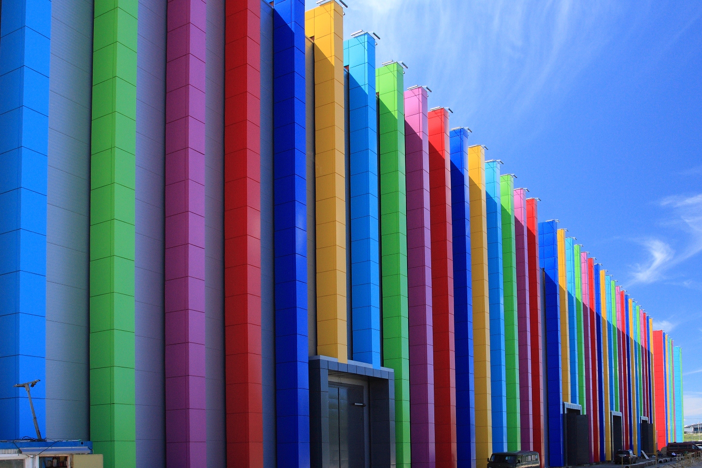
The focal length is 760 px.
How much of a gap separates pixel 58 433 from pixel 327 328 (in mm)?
12910

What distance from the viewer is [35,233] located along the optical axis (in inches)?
824

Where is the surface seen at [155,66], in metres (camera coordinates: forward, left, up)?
(26.47, 6.82, 5.83)

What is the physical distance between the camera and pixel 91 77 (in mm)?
24578

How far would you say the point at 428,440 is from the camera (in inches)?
1475

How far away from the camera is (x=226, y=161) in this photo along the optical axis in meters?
28.2

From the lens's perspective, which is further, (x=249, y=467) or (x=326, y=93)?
(x=326, y=93)

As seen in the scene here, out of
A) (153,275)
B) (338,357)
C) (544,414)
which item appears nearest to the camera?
(153,275)

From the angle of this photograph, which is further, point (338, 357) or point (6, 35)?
point (338, 357)

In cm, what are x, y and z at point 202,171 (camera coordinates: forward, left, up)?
(2602, 507, 216)

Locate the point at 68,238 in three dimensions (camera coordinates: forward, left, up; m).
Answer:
(22.94, 8.52, -0.14)

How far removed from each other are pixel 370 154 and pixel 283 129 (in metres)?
6.68

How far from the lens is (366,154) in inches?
1427

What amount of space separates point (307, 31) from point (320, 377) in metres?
15.9

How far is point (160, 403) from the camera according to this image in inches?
967

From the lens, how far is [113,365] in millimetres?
22141

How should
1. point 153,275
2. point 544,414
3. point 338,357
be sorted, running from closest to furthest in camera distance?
point 153,275, point 338,357, point 544,414

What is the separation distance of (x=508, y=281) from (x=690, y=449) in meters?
40.0

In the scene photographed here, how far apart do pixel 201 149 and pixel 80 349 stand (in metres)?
7.76

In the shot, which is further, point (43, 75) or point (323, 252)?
point (323, 252)

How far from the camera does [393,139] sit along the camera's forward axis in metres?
39.0

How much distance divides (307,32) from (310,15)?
836 mm

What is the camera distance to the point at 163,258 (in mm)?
25609
